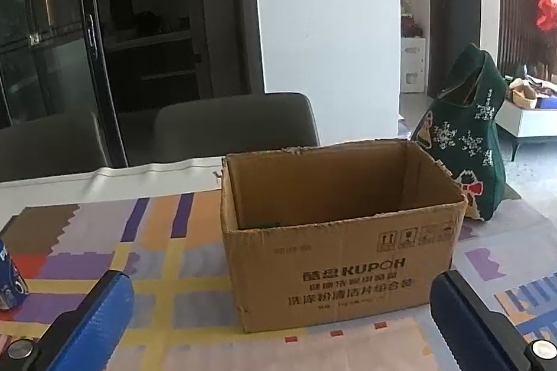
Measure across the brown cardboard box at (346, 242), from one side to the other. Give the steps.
Real size ≈ 20.3 cm
Opposite edges: (336, 145), (355, 317)
Size in the image = sqrt((355 - 336)^2 + (317 - 145)^2) = 173 px
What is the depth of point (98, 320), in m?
0.09
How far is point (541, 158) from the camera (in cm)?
217.0
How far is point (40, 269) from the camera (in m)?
0.47
